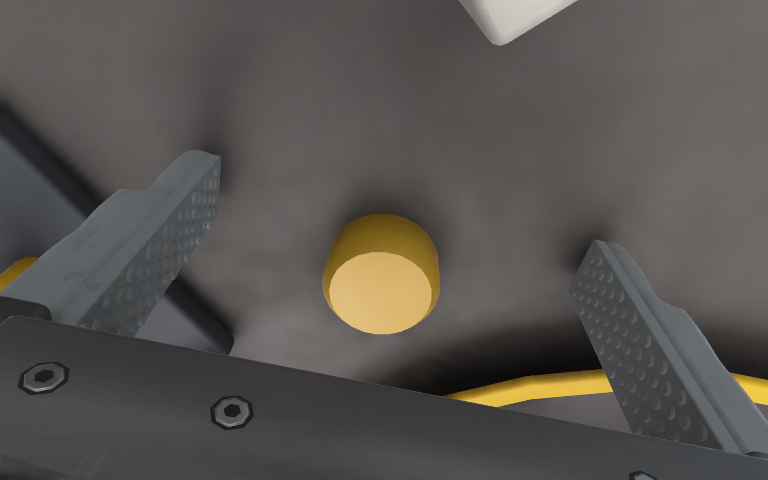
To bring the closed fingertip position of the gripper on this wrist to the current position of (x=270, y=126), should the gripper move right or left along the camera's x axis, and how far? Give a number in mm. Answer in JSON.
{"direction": "left", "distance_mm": 39}

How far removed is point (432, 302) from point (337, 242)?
34mm

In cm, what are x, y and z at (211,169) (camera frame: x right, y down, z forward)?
(-4.6, -1.9, 13.6)

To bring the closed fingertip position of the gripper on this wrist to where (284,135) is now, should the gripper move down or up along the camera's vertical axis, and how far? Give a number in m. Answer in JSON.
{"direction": "up", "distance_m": 0.026}

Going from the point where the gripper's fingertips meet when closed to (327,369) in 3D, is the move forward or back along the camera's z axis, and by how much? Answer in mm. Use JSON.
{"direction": "forward", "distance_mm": 41}

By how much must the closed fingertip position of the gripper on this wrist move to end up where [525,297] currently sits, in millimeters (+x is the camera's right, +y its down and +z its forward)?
(42, 23, 20)

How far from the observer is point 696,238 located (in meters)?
0.158

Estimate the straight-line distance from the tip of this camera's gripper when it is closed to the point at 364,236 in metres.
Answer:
0.013

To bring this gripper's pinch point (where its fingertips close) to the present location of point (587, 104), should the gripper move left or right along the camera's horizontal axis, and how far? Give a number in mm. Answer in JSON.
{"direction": "right", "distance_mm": 49}

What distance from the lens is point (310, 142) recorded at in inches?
5.79

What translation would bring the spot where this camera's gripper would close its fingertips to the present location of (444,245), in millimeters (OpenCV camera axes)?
(13, 6, 10)

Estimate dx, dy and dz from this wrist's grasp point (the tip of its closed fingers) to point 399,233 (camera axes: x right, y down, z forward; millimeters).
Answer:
(-2, 2, -3)

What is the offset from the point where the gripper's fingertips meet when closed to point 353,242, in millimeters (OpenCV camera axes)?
(-15, 5, -5)

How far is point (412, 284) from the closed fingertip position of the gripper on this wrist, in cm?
1.7

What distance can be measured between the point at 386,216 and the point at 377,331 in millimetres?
36

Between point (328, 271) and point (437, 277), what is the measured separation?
0.032 meters

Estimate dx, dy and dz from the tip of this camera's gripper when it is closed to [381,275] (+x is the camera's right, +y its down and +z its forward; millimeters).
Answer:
(-7, 14, -4)

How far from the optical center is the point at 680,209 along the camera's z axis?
153 millimetres

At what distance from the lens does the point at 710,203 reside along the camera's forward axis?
0.497ft

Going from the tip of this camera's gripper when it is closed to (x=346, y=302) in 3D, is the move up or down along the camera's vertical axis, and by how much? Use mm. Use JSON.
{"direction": "down", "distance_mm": 23}
